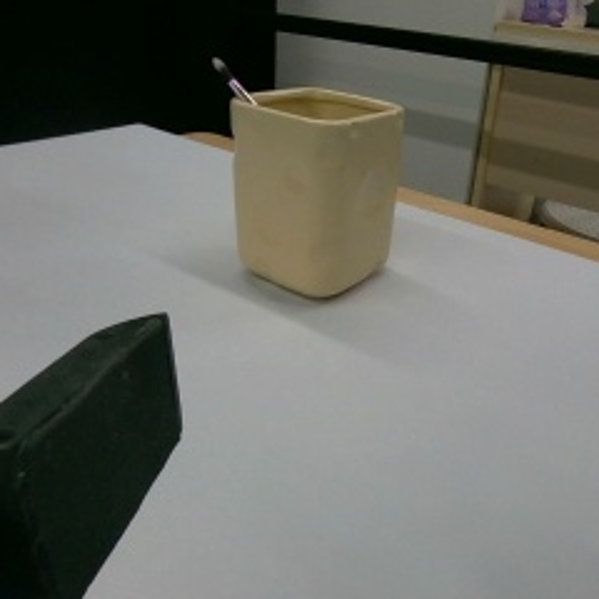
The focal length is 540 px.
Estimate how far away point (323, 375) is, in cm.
27.2
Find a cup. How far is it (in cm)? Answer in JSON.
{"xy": [320, 136], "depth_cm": 27.8}
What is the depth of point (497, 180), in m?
1.57
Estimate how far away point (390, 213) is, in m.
0.35
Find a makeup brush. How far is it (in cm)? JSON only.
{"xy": [238, 93], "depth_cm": 29.9}
